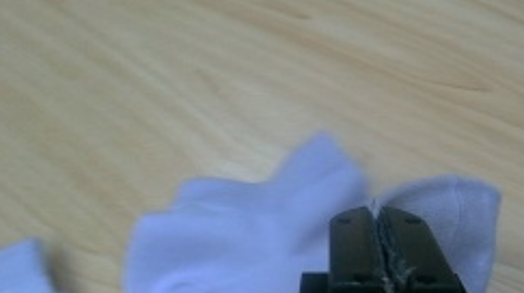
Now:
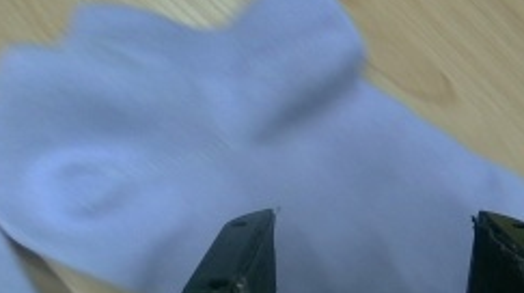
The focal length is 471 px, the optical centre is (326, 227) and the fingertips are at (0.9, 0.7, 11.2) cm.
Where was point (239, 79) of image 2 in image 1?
[278, 212]
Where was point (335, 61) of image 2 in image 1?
[344, 191]
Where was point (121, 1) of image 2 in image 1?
[206, 175]
